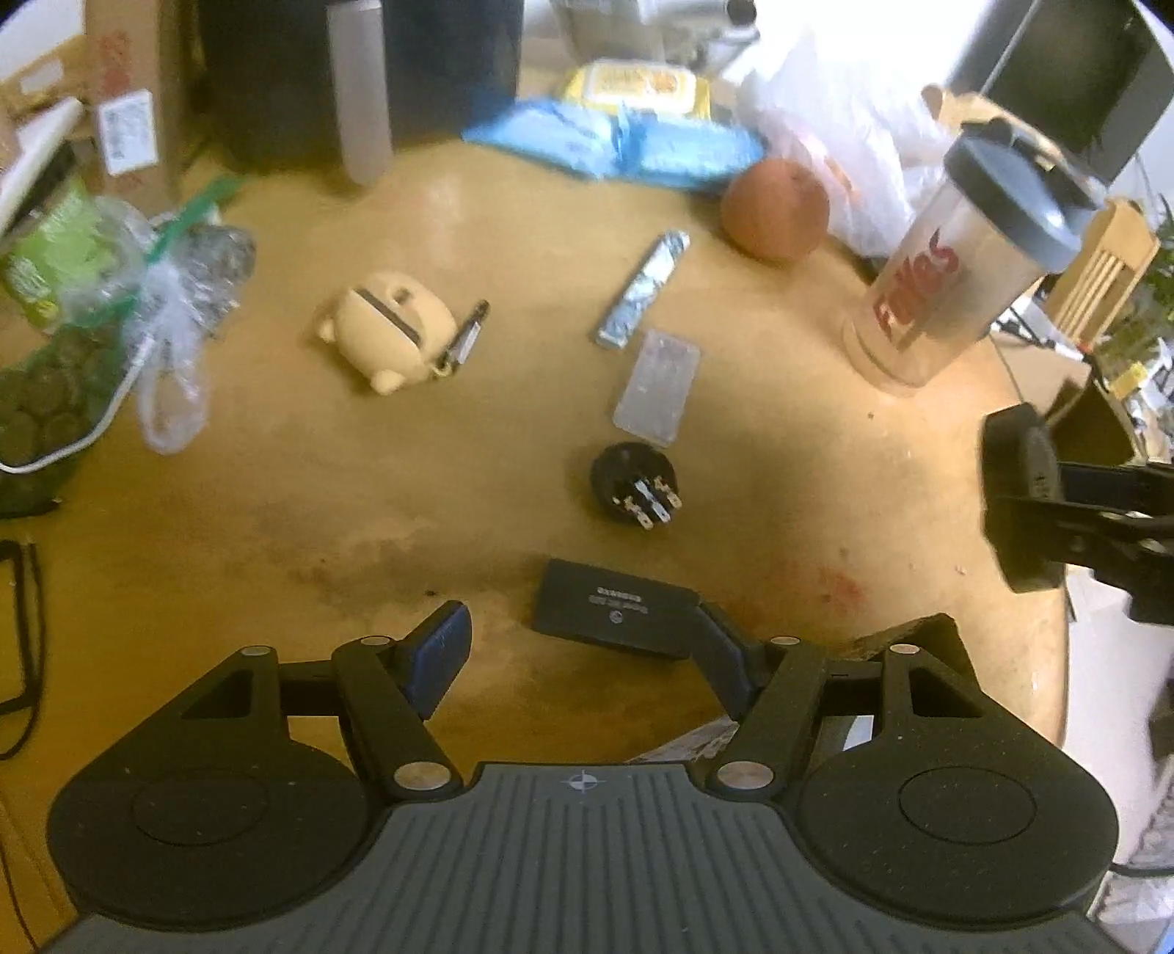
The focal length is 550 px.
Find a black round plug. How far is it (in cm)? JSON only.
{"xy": [634, 487], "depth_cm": 24.5}
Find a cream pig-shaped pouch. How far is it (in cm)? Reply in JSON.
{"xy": [388, 326], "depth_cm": 23.8}
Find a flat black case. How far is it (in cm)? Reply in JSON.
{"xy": [613, 609], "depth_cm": 22.5}
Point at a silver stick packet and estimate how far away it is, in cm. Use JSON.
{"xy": [642, 290], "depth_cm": 31.1}
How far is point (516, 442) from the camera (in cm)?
26.7
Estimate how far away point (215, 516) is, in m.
0.226
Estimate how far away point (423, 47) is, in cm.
27.3
